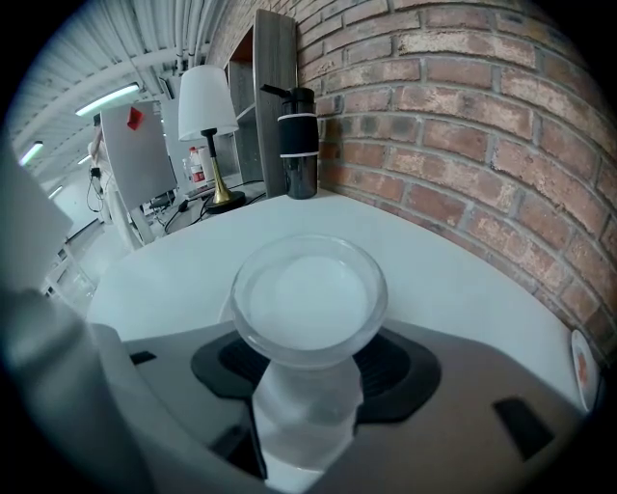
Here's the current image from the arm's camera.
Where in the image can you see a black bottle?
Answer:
x=298, y=142
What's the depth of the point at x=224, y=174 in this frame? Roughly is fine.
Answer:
951 mm
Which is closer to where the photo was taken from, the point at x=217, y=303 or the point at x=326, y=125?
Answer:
the point at x=217, y=303
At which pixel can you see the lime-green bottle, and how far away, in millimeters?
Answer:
I can't tell, because I don't see any lime-green bottle.
